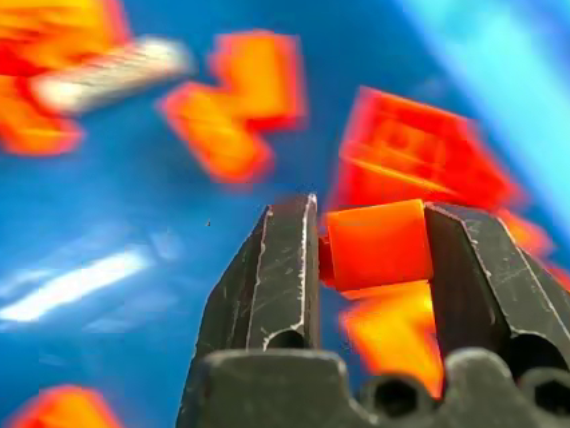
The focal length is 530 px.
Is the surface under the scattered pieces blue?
Yes, the surface beneath them is blue.
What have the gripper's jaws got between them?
An orange block
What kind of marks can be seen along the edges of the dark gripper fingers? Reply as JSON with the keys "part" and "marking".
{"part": "gripper fingers", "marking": "pale scratches and worn edges"}
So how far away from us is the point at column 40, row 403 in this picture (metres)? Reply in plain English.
Maybe 0.159 m.
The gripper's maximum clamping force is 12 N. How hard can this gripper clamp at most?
It can clamp with a force of up to 12 N.
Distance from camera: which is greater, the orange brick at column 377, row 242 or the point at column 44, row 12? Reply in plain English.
The point at column 44, row 12 lies farther out.
